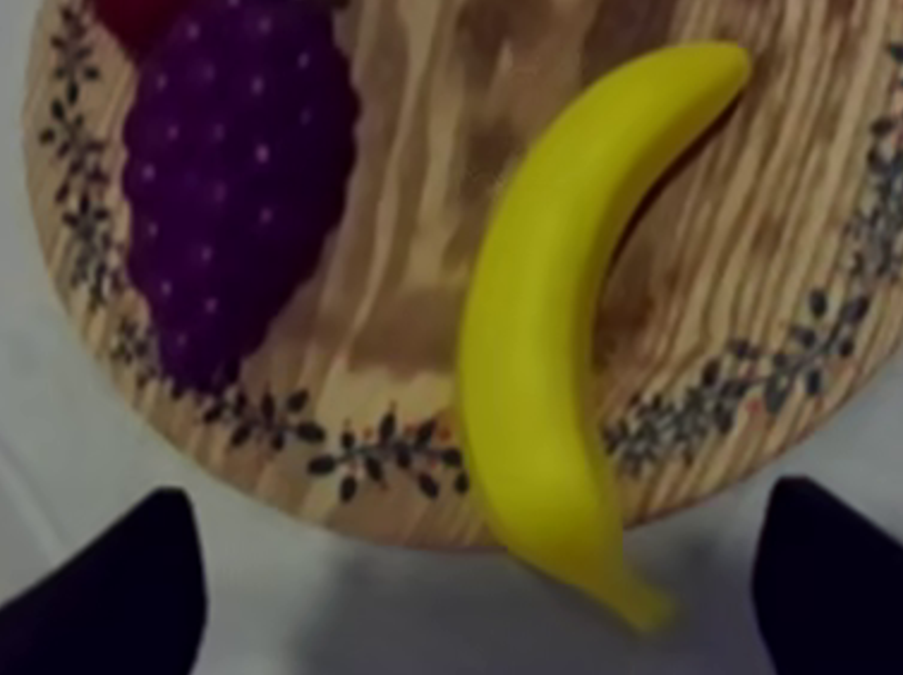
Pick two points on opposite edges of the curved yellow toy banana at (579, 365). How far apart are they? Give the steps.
Real span ≈ 14.1 cm
Endpoints: (549, 576), (624, 64)
Span in the image = √((624 - 549)² + (576 - 64)²) = 517 px
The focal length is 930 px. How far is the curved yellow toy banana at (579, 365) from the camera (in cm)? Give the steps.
Depth = focal length × real span / span in the image = 930 × 14.1 / 517 = 25.4 cm
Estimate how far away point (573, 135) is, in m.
0.243
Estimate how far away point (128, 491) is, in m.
0.308
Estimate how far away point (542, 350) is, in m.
0.238
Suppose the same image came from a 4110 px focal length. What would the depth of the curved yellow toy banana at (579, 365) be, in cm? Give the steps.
Depth = focal length × real span / span in the image = 4110 × 14.1 / 517 = 112.1 cm
